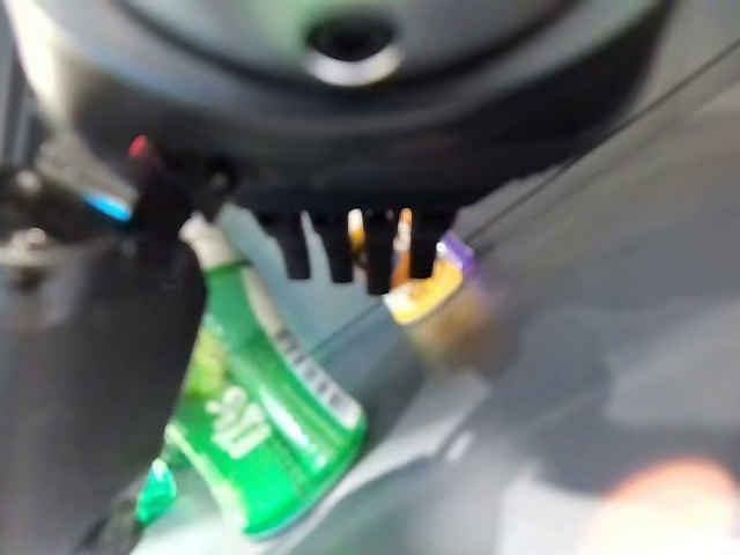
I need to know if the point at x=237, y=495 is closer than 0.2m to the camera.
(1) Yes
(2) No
1
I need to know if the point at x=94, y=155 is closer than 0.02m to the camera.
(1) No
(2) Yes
1
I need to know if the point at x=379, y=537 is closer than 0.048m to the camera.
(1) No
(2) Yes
1
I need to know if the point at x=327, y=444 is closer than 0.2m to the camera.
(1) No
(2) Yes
2
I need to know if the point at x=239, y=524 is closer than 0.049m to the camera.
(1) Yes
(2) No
2
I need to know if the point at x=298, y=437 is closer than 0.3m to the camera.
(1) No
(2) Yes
2
